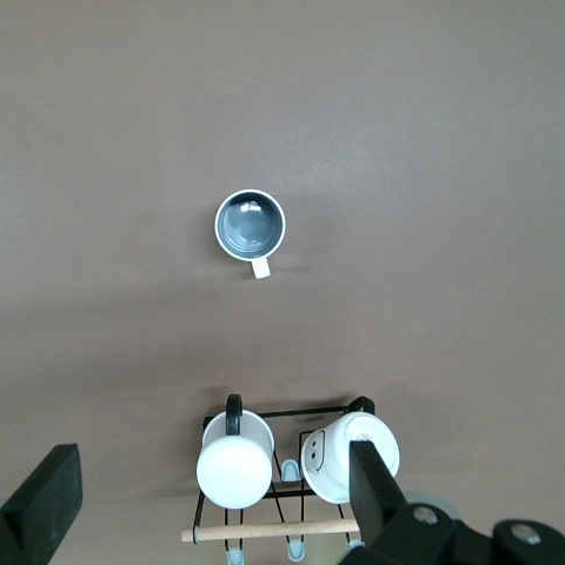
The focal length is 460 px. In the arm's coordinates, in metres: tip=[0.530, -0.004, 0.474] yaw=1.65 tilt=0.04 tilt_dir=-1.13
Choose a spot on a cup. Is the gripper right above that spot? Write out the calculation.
Cup: pixel (233, 470)
Going straight down, the gripper lands at: (247, 282)
Error right in the image: about -0.015 m
Error up in the image: about -0.191 m
Image right, in the arm's axes = (cos(yaw), sin(yaw)) = (cos(1.65), sin(1.65)) = (-0.079, 0.997)
Image up, in the arm's axes = (-sin(yaw), cos(yaw)) = (-0.997, -0.079)
Move = error right * image right + error up * image up = -0.015 * (-0.079, 0.997) + (-0.191) * (-0.997, -0.079) = (0.192, 0.000) m
Goal = tip + move = (0.530, -0.004) + (0.192, 0.000) = (0.722, -0.004) m
Distance to move = sqrt(0.192^2 + 0.000^2) = 0.192 m
Lined up (within 0.02 m)? 0.192 >= 0.02, so no
